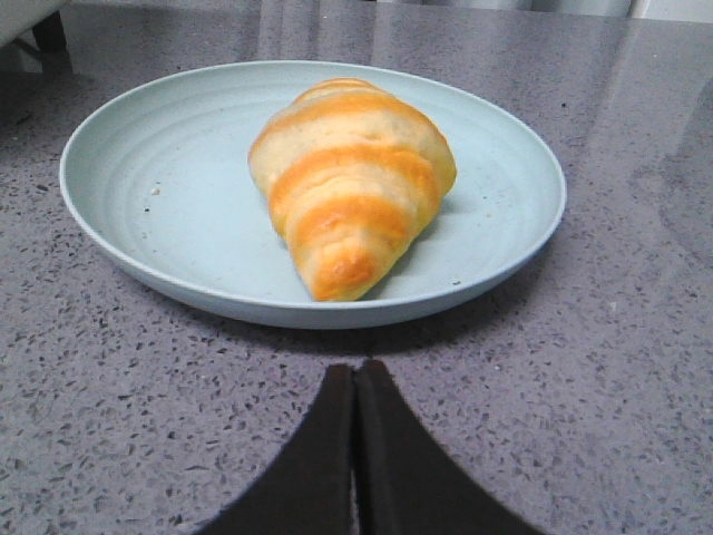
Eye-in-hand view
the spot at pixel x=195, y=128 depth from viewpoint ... 0.280 m
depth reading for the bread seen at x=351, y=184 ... 0.192 m
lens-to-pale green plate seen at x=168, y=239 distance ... 0.214 m
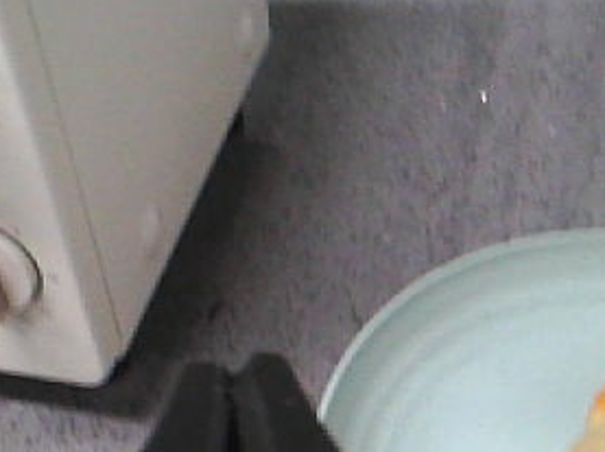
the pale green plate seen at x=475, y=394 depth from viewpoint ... 0.365 m
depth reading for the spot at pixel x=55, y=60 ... 0.281 m
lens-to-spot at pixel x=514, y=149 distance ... 0.464 m
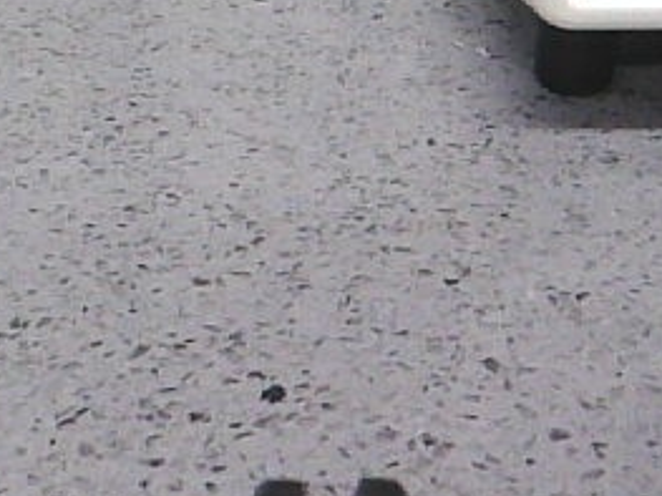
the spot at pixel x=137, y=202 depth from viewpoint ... 0.240 m
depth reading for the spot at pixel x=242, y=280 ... 0.220 m
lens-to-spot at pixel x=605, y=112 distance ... 0.269 m
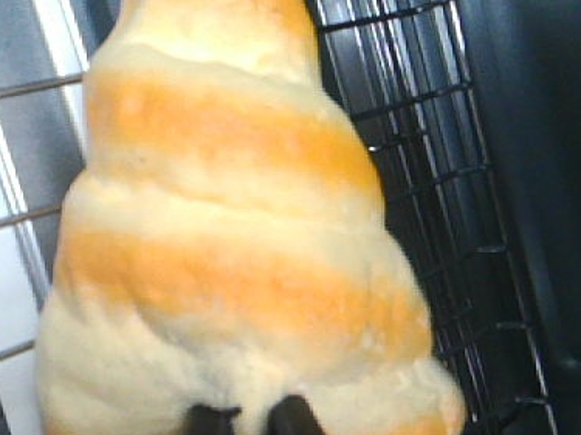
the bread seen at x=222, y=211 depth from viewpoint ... 0.118 m
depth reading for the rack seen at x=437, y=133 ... 0.292 m
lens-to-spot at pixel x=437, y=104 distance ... 0.293 m
